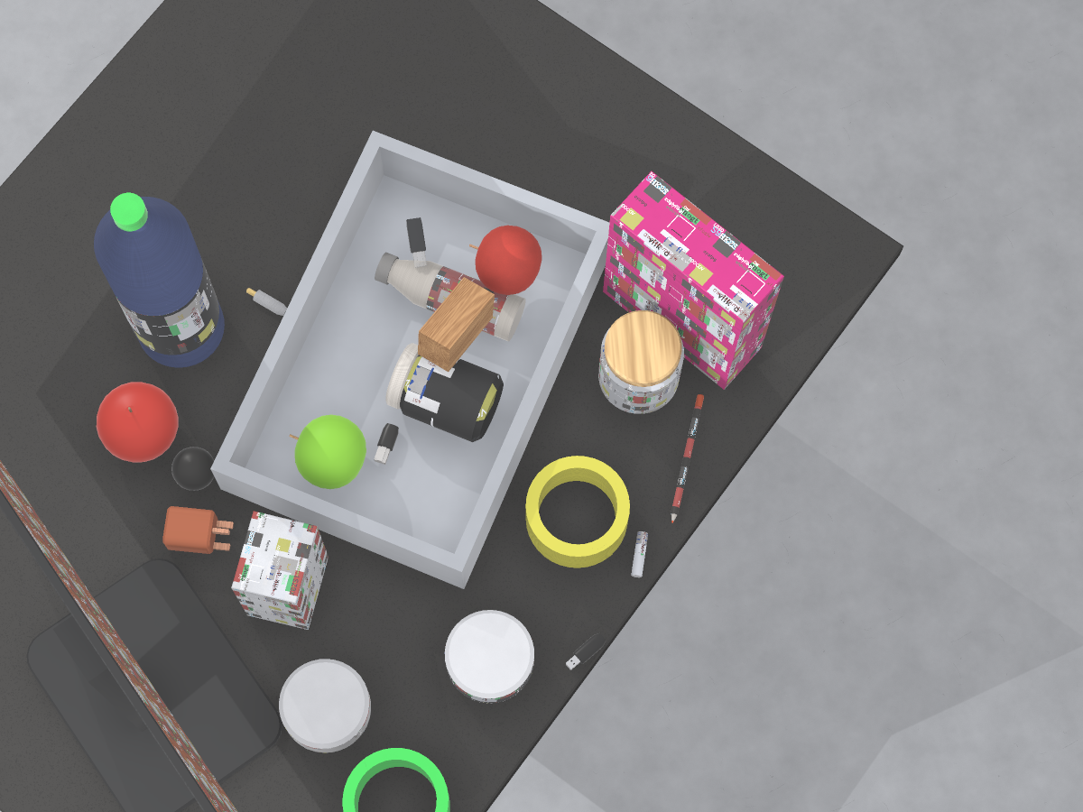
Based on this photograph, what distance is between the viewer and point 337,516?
209.4cm

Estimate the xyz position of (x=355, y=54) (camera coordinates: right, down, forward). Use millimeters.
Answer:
(-195, -368, 2318)

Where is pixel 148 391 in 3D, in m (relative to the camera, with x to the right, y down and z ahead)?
(-0.380, -0.014, 2.141)

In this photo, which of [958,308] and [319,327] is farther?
[958,308]

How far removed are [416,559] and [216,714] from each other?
23.9 centimetres

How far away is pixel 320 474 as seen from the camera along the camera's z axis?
2.121 m

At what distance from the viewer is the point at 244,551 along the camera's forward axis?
203.2 centimetres

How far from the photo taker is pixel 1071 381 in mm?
2862

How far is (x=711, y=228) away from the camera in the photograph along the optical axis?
2.041 metres

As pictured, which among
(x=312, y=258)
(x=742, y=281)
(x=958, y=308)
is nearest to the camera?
(x=742, y=281)

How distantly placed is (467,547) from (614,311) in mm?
308

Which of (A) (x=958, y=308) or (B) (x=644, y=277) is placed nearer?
(B) (x=644, y=277)

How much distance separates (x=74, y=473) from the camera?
2182 mm

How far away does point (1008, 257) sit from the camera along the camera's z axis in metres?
2.912

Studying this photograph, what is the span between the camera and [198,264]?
2051 mm

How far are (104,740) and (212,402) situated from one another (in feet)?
1.143

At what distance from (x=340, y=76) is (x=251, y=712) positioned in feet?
2.201
